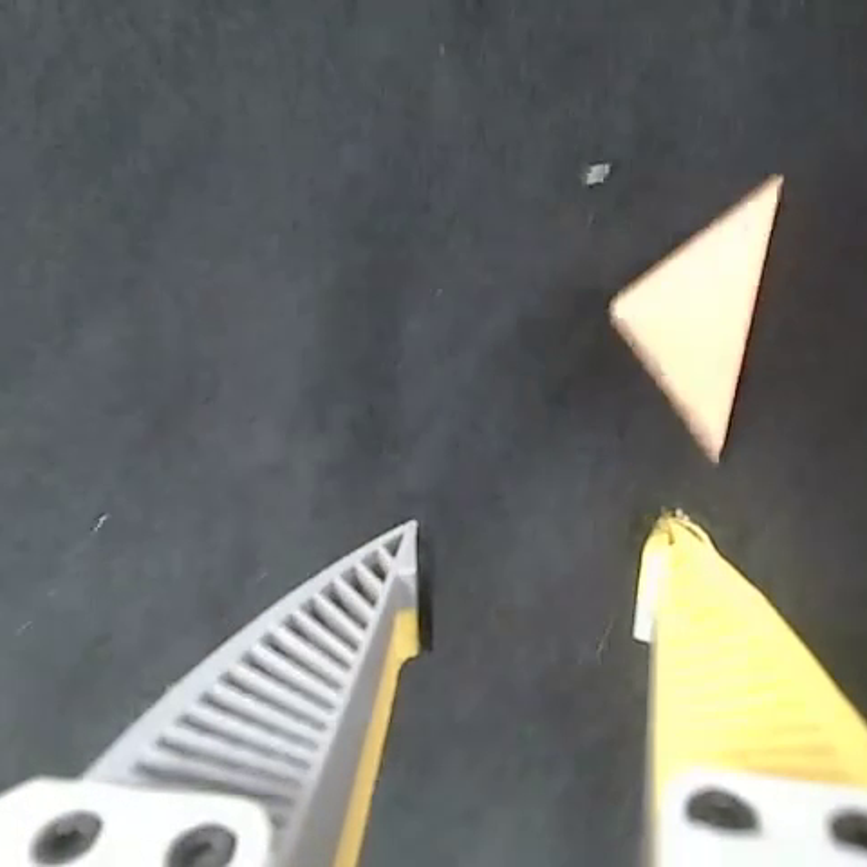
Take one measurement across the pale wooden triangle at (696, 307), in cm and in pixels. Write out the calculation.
True size: about 2.4 cm
Opposite edges: (621, 291), (751, 320)
Size in the image = sqrt((751 - 621)^2 + (320 - 291)^2) = 133 px
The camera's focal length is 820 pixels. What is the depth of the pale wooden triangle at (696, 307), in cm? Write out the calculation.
Distance = focal length * true size / size in the image = 820 * 2.4 / 133 = 14.8 cm
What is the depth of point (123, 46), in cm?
14.4
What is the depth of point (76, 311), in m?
0.157
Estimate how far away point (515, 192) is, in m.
0.146
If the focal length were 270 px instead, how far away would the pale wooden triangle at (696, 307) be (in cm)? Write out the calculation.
Distance = focal length * true size / size in the image = 270 * 2.4 / 133 = 4.9 cm
